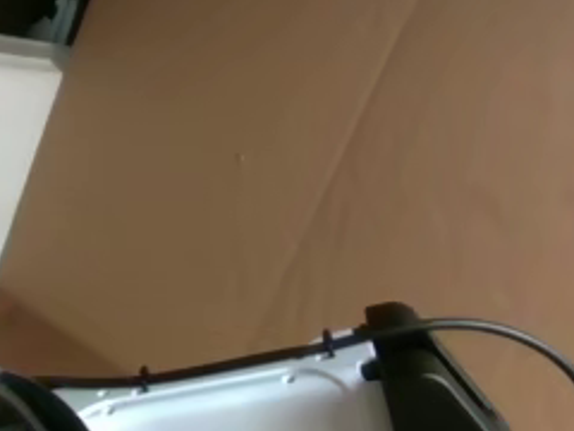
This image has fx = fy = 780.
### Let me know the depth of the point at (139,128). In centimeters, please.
Depth: 107.8 cm.

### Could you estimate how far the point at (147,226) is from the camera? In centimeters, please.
Approximately 109.3 cm.

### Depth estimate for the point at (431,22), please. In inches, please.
Roughly 38.1 in from the viewpoint.

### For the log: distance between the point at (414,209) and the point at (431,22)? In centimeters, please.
It comes to 22.3 cm.

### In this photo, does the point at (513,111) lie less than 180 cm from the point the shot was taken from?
Yes.

